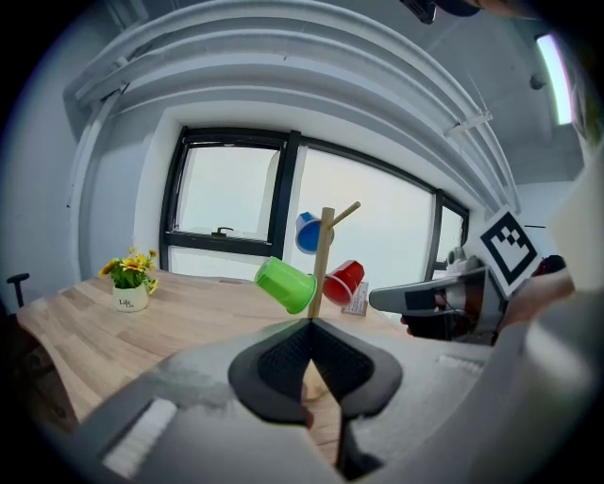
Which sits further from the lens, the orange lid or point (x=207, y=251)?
Not in this picture.
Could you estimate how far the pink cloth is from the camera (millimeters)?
Pink cloth not found.
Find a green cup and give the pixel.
(x=286, y=284)
